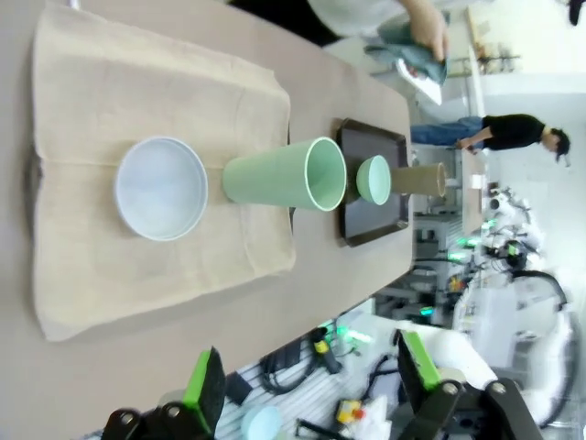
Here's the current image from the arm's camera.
viewer distance to the beige mat at (92,92)	320mm.
nearer of the white bowl at (162,188) and the spot at pixel (559,202)	The white bowl at (162,188).
the white bowl at (162,188) to the pale green cup at (283,175) dist	153mm.
the spot at pixel (260,178) distance to camera	422mm.
the pale green cup at (283,175) depth	394mm.
the spot at pixel (98,325) distance from lens	356mm.
